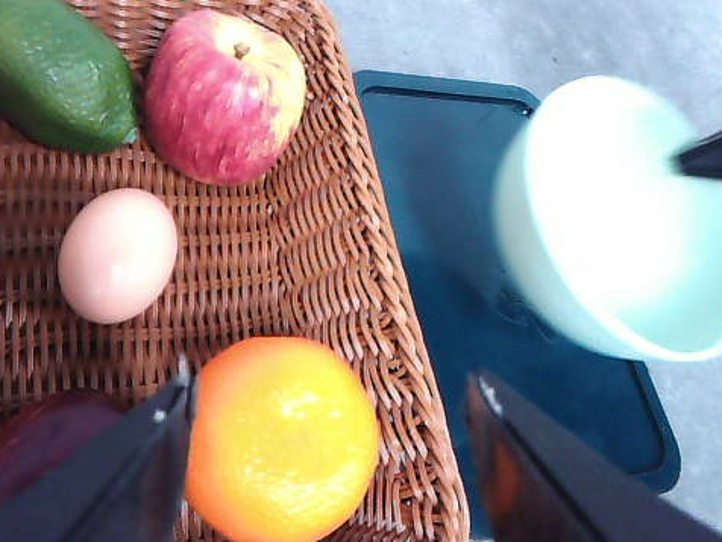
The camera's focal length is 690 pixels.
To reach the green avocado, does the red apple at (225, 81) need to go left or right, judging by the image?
left
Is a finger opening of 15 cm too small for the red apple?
No.
